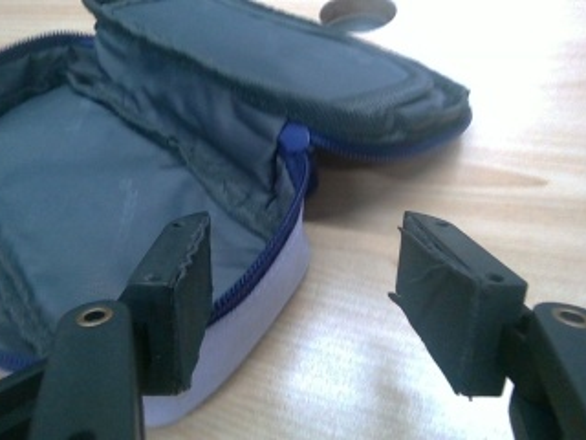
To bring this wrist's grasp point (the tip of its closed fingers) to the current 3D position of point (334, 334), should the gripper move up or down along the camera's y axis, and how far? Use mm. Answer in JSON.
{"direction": "down", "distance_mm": 35}

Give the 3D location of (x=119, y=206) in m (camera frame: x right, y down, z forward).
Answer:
(-0.079, -0.006, 0.178)

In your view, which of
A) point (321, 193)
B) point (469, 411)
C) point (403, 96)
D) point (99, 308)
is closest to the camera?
point (99, 308)

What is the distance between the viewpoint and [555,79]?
0.210m

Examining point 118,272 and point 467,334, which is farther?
point 118,272

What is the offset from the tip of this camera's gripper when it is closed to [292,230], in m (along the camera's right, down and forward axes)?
(-0.003, -0.003, 0.013)

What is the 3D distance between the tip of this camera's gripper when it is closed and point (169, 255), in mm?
44

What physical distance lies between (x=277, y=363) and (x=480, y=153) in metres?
0.130

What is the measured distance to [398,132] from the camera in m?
0.148

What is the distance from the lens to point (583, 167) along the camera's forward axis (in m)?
0.176

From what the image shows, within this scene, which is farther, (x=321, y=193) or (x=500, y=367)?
(x=321, y=193)

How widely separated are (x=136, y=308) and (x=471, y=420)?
0.111m

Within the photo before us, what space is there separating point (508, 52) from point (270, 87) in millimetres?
152

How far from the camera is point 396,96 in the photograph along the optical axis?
15.3 centimetres

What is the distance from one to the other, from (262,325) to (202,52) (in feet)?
0.403

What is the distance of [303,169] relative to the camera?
0.438 feet

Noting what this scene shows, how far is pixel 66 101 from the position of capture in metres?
0.225

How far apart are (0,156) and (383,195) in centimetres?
19.8

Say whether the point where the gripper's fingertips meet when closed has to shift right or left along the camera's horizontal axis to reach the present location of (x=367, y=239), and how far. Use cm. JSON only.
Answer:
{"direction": "right", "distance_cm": 2.7}

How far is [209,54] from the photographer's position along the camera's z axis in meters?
0.175

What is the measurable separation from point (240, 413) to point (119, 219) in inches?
3.86

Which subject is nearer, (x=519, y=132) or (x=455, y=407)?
(x=455, y=407)

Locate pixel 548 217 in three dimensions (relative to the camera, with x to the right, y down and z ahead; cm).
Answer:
(10.2, -0.1, 16.4)

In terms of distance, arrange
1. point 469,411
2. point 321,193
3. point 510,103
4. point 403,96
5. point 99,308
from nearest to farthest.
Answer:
point 99,308 < point 469,411 < point 403,96 < point 321,193 < point 510,103

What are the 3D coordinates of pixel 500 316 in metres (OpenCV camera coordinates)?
(0.036, 0.017, 0.071)

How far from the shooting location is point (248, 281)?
99 mm

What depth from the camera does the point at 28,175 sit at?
0.195 meters
